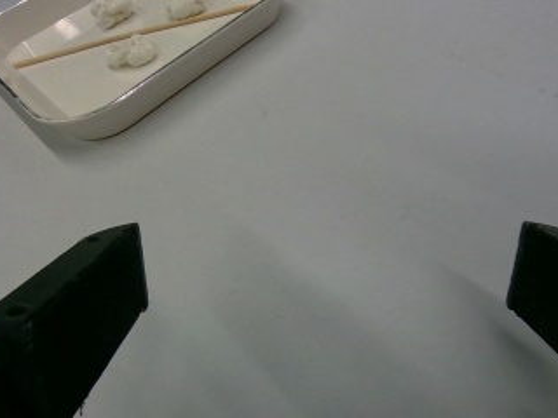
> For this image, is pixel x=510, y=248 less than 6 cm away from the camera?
no
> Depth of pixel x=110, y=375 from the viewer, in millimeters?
~113 mm
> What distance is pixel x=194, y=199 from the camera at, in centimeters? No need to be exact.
~15 cm
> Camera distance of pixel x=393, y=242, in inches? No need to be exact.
~5 in
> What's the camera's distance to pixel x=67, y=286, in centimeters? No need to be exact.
~6 cm
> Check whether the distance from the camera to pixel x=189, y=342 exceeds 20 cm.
no
